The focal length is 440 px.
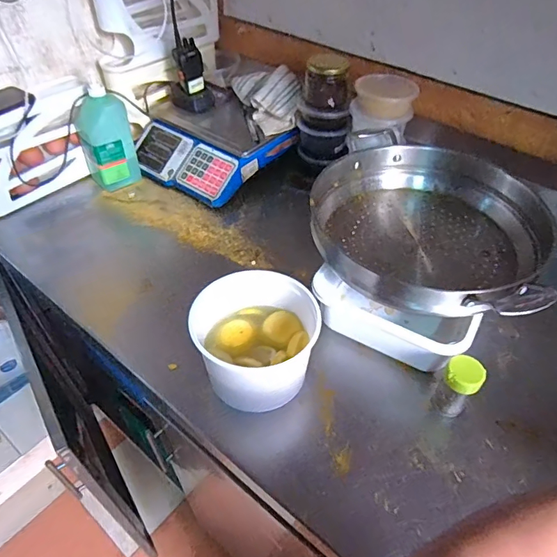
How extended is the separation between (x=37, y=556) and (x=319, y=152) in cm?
124.7

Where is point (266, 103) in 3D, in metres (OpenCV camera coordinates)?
(-0.022, -0.363, 0.922)

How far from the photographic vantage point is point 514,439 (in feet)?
1.856

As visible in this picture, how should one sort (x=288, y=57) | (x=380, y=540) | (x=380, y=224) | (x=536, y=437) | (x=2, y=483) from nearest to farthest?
(x=380, y=540) → (x=536, y=437) → (x=380, y=224) → (x=288, y=57) → (x=2, y=483)

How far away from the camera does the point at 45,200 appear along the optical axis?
3.059ft

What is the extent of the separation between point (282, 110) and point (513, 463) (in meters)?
0.748

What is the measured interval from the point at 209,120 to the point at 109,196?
0.909 ft

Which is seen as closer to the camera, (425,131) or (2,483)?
(425,131)

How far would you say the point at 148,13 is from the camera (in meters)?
0.904

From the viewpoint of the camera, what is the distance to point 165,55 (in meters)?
0.946

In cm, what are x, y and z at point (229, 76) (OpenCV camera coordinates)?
(-11.1, -46.2, 101.9)

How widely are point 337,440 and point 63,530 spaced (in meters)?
1.011

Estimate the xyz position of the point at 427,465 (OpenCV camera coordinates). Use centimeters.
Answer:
(18.7, 23.4, 53.2)

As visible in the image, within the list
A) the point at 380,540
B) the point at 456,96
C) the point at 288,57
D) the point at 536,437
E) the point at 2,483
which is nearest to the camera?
the point at 380,540

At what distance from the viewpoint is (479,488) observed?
51.4 cm

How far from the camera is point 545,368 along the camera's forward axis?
2.114 ft

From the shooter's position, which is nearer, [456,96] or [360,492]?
[360,492]

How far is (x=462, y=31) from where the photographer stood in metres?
0.740

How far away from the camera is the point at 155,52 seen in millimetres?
938

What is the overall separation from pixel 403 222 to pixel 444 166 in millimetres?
135

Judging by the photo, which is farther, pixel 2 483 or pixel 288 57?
pixel 2 483

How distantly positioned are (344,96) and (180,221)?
403 mm

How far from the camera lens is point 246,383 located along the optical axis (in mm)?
553
